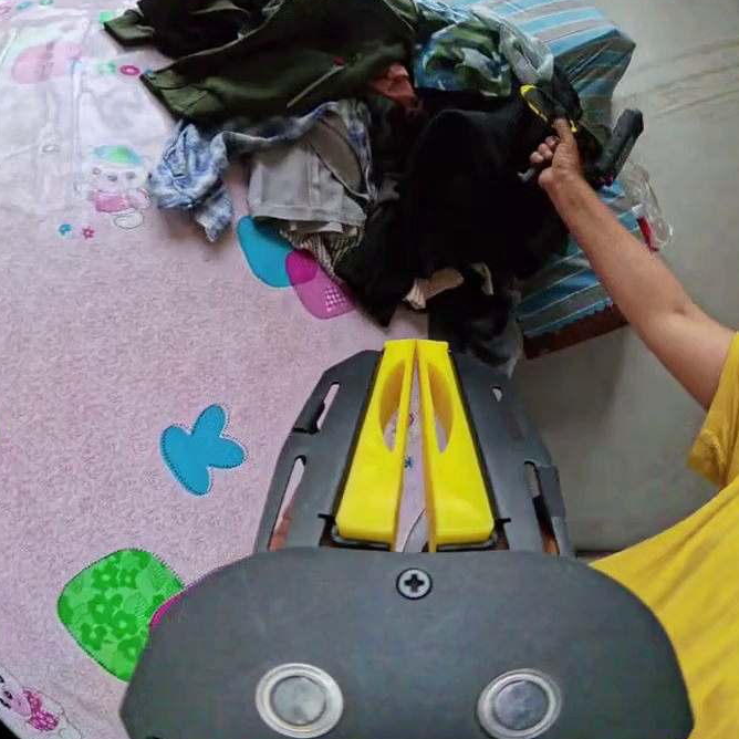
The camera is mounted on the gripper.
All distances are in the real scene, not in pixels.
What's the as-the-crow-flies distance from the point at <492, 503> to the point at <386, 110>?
roughly 0.642 m

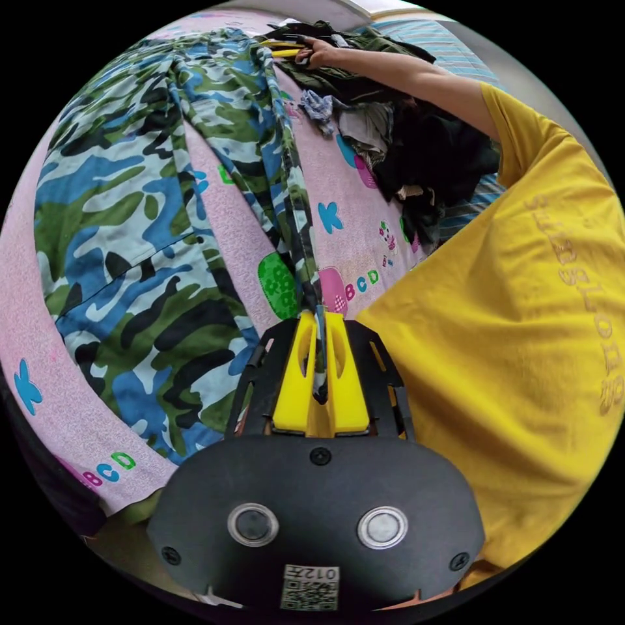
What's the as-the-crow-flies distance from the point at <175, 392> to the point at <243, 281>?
roughly 0.186 m

